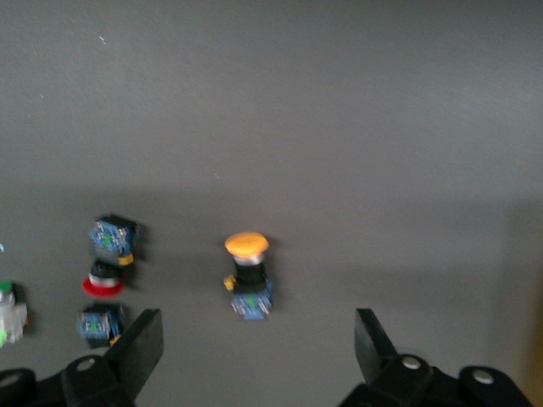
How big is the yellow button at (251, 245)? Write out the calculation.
True size: about 4.2 cm
Opposite edges: (225, 245), (268, 245)
Size in pixels = 268 - 225 = 43 px
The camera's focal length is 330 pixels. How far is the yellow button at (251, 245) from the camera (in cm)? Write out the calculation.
Depth = focal length * true size / size in pixels = 330 * 4.2 / 43 = 32.2 cm
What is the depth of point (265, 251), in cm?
33.2
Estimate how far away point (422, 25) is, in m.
0.274
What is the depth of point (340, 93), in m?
0.292
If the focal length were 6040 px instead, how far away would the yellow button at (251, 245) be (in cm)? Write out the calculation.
Depth = focal length * true size / size in pixels = 6040 * 4.2 / 43 = 590.0 cm
